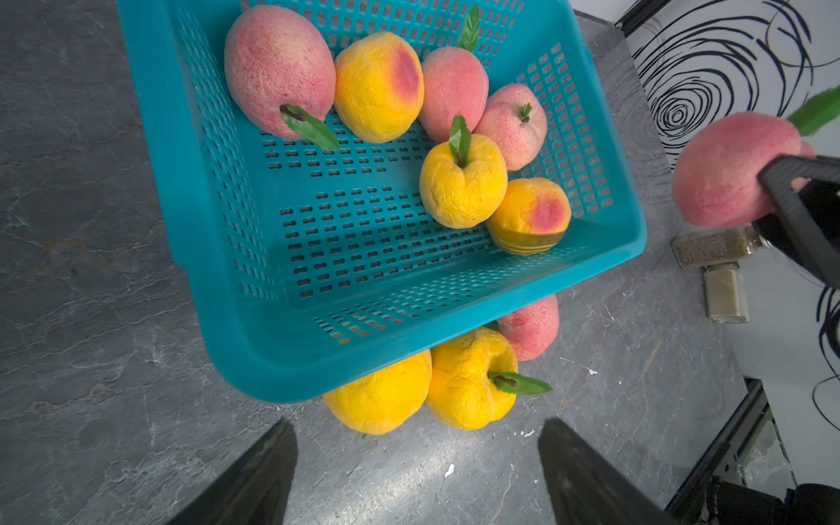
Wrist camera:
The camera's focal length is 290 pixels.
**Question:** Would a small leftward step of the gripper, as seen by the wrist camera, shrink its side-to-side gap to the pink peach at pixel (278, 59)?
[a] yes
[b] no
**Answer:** [a] yes

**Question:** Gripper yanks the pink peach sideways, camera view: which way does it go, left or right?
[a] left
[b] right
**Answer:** [b] right

